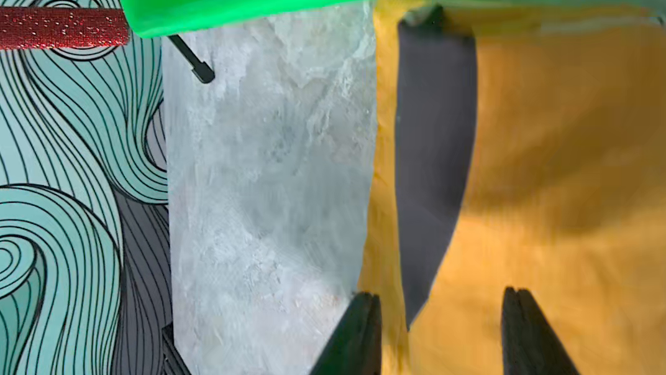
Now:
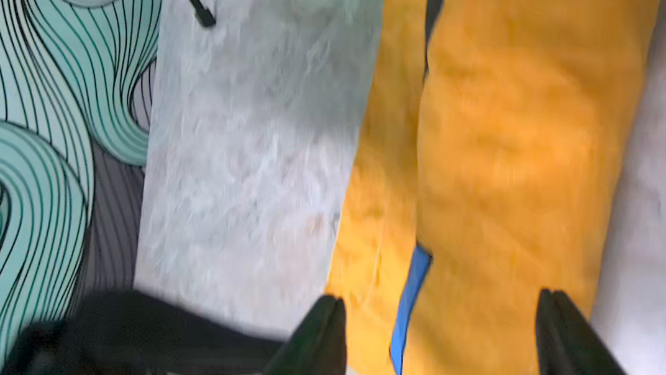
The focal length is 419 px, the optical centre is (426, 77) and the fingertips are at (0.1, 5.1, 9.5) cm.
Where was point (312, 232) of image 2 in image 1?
[331, 304]
